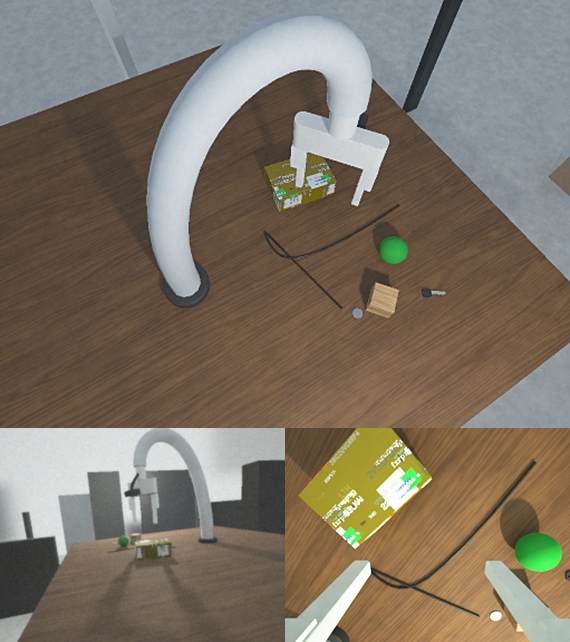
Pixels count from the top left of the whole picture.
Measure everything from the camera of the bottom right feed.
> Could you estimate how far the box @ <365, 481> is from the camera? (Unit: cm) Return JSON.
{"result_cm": 18}
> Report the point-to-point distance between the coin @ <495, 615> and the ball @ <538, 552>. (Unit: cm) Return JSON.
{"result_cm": 16}
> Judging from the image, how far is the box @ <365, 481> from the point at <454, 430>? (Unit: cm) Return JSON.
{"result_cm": 14}
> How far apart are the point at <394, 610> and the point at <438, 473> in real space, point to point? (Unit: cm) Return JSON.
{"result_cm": 26}
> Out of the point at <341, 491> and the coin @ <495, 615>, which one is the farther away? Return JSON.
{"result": "coin @ <495, 615>"}
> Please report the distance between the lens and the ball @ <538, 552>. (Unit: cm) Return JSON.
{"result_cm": 21}
